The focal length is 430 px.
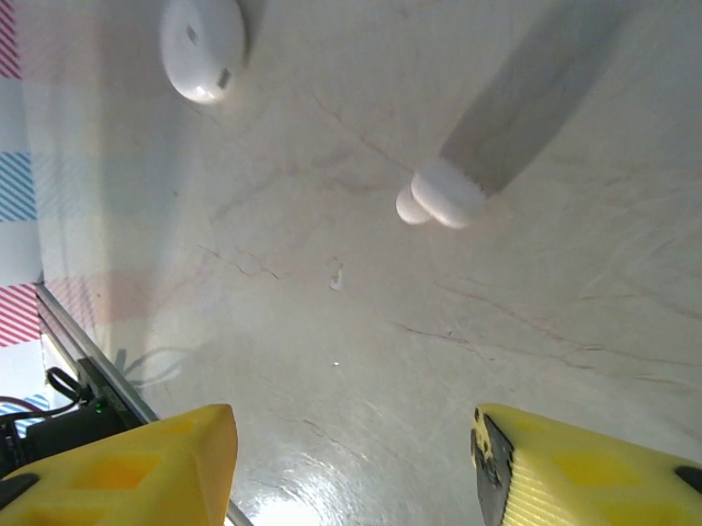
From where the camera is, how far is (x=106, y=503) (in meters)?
0.06

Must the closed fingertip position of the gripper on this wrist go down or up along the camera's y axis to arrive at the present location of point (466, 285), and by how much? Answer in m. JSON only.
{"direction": "up", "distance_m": 0.029}

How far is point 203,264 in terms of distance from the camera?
9.48 inches

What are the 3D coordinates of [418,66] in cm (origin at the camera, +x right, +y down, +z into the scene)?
(2.2, -5.9, 12.9)

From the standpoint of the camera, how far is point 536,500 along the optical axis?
0.06 metres

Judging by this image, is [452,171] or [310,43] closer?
[452,171]

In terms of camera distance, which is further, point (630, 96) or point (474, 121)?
point (474, 121)

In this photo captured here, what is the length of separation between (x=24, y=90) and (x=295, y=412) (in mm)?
505

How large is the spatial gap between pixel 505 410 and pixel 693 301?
4.8 cm

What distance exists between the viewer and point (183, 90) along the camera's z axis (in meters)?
0.19

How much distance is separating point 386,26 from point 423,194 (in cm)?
5.8

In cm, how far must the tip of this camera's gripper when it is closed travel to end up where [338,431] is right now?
9.3

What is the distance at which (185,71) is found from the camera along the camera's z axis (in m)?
0.18

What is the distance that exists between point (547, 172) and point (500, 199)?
14 mm

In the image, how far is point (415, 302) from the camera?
0.14m

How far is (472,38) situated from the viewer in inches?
4.56

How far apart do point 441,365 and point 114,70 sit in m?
0.29

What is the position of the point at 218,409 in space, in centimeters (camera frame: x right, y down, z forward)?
(-2.5, 2.9, 8.5)

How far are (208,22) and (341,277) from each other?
0.12 metres

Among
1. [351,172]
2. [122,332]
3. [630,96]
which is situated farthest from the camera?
[122,332]

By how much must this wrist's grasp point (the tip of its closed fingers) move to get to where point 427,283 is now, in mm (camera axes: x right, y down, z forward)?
(24, -29, 45)

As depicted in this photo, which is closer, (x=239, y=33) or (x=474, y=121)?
(x=474, y=121)

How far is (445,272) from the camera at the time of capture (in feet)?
0.43

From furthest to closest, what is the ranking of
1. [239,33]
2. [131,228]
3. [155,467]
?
[131,228], [239,33], [155,467]

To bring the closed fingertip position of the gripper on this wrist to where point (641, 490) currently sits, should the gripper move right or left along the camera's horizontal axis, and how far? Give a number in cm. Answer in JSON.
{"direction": "right", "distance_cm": 3.9}

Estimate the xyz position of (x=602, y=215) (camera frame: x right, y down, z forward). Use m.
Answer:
(0.060, -0.012, 0.100)

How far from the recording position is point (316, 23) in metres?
0.15
